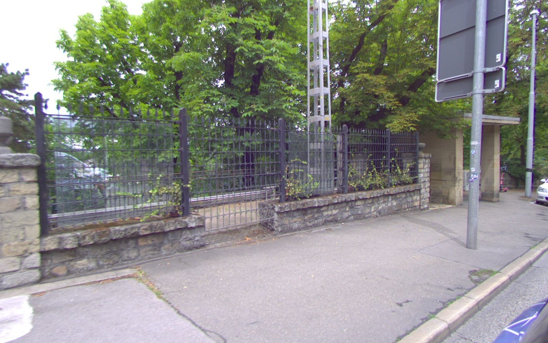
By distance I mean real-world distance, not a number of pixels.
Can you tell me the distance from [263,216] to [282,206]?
519mm

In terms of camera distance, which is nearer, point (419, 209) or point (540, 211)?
point (419, 209)

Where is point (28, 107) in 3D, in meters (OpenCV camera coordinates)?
(-20.34, -5.10, 25.62)

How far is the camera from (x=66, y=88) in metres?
12.2

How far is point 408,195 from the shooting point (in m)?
9.70

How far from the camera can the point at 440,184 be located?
12853 mm

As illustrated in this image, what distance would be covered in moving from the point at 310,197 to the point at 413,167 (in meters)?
5.32

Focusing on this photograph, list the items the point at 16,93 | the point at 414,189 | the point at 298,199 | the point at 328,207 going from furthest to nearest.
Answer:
1. the point at 16,93
2. the point at 414,189
3. the point at 328,207
4. the point at 298,199

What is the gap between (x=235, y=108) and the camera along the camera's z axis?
400 inches

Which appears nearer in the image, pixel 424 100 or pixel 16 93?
pixel 424 100

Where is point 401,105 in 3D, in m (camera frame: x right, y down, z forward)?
(4.29, -2.13, 11.22)

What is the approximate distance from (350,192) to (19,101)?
29.7 meters

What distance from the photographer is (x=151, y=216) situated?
14.4ft

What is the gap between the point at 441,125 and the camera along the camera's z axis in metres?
11.1

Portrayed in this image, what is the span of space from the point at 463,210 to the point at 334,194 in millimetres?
5534

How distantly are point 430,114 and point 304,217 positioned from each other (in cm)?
730

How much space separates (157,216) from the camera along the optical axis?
4.55 metres

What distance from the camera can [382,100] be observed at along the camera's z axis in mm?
10206

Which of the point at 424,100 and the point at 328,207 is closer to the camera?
the point at 328,207

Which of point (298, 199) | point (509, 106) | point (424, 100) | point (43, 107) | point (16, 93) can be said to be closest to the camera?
point (43, 107)

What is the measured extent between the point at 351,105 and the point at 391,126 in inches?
72.0

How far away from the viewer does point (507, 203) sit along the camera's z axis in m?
13.7

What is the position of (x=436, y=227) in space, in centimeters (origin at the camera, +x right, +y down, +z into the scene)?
(368, 121, 764)
